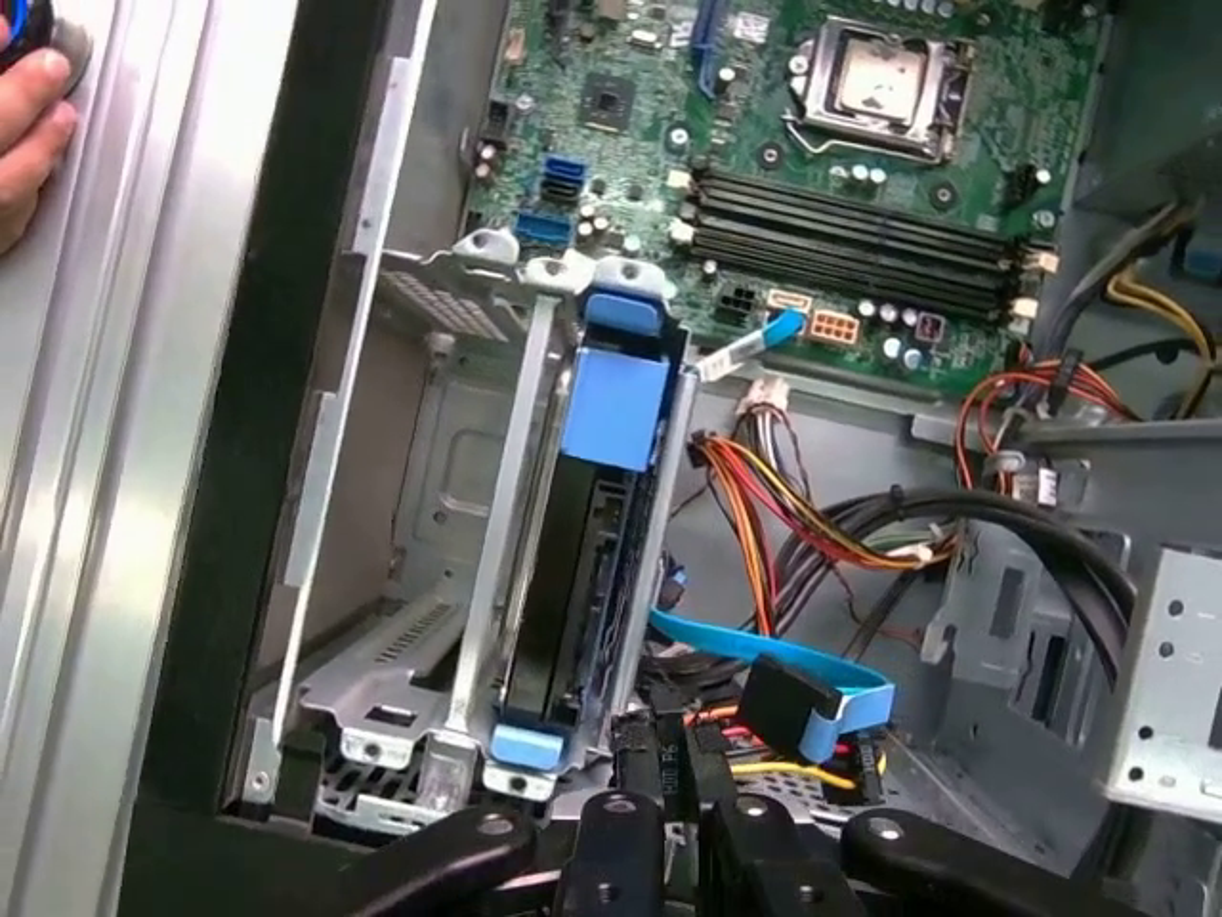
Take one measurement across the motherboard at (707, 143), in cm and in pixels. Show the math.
Actual size ≈ 25.2 cm
Edges: (489, 103), (1060, 208)
Size in pixels = √((1060 - 489)² + (208 - 103)²) = 581 px
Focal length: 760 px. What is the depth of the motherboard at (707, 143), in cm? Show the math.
Depth = focal length · actual size / size in pixels = 760 · 25.2 / 581 = 33.0 cm
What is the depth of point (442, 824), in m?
0.107
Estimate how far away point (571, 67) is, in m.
0.327
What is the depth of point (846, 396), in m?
0.339
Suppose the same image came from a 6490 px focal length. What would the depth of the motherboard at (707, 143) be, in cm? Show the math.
Depth = focal length · actual size / size in pixels = 6490 · 25.2 / 581 = 281.5 cm
